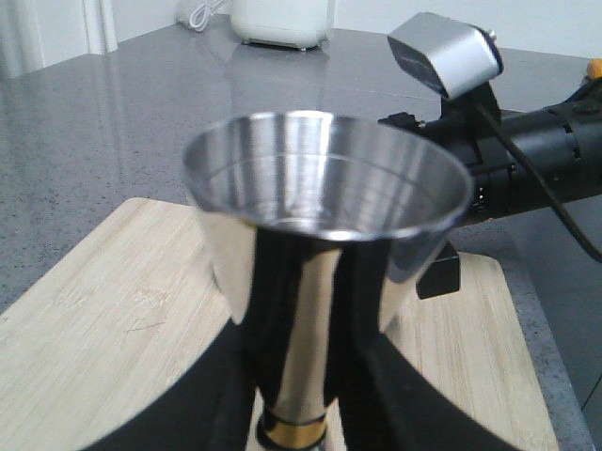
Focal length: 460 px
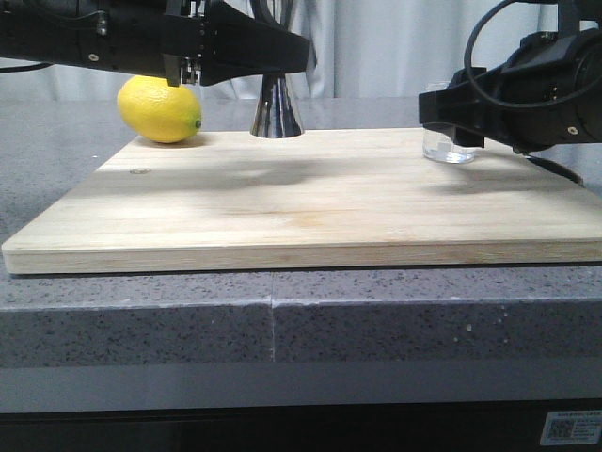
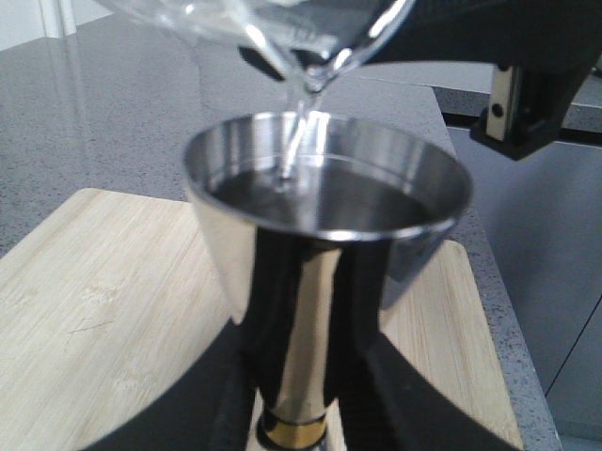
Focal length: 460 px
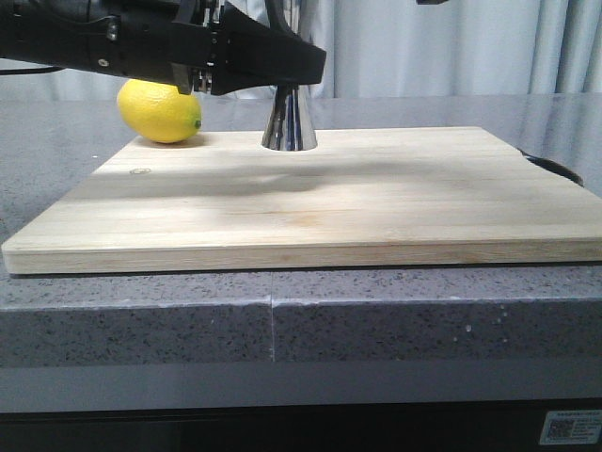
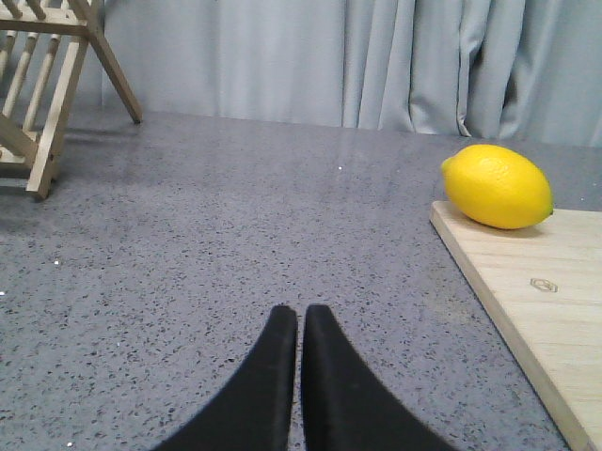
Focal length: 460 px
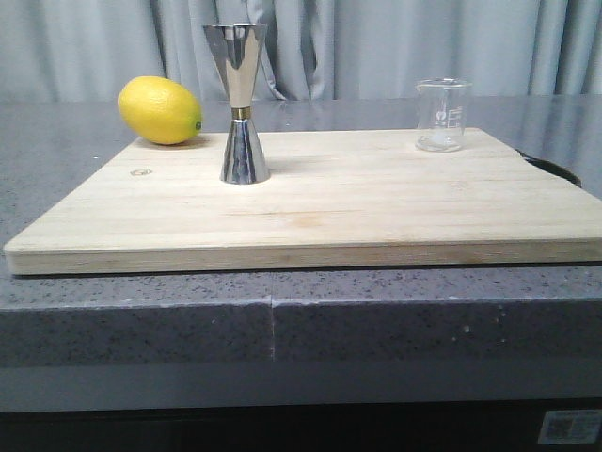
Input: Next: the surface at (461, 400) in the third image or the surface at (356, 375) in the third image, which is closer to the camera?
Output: surface at (356, 375) in the third image
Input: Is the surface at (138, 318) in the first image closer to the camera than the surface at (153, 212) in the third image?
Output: Yes
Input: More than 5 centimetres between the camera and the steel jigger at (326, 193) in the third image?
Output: Yes
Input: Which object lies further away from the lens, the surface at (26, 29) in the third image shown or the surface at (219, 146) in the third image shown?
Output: surface at (26, 29) in the third image shown
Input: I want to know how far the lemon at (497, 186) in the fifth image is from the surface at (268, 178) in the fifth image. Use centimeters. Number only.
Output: 24.0
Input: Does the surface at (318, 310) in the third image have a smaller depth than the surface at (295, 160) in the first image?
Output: Yes
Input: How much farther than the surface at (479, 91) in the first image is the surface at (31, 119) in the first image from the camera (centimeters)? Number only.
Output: 28.6
